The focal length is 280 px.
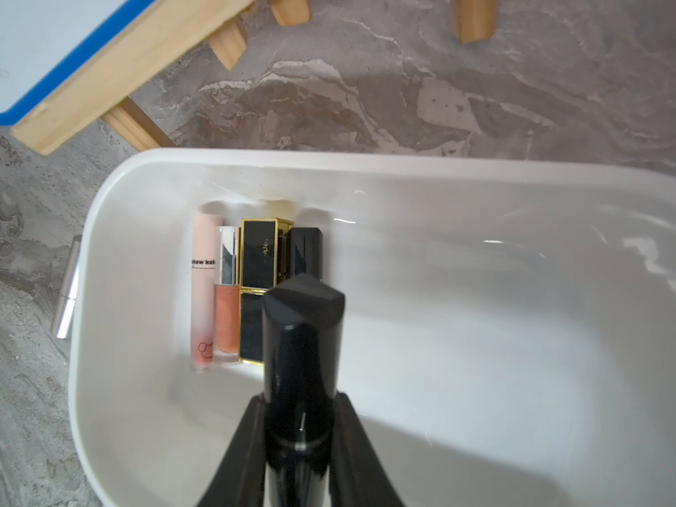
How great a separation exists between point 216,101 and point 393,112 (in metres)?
0.119

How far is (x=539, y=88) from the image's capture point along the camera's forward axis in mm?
144

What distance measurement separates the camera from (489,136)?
14.8 centimetres

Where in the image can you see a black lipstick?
[301, 333]

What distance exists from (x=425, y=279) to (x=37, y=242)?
13.36 inches

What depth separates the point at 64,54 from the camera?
0.103 metres

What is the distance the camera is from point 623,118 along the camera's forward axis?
13.8cm

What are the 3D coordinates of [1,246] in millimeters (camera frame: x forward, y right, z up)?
(246, -347, 6)

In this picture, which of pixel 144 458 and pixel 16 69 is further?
pixel 144 458

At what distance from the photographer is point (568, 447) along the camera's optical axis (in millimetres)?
133

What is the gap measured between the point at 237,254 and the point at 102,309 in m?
0.077

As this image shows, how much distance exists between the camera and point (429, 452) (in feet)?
0.493

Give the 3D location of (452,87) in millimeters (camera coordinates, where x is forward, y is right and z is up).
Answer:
(151, 56, 79)

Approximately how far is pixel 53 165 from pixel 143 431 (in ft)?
0.787

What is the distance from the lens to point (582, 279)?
5.11 inches

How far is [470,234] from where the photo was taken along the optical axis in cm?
14.4

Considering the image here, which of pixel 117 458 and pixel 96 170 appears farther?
pixel 96 170
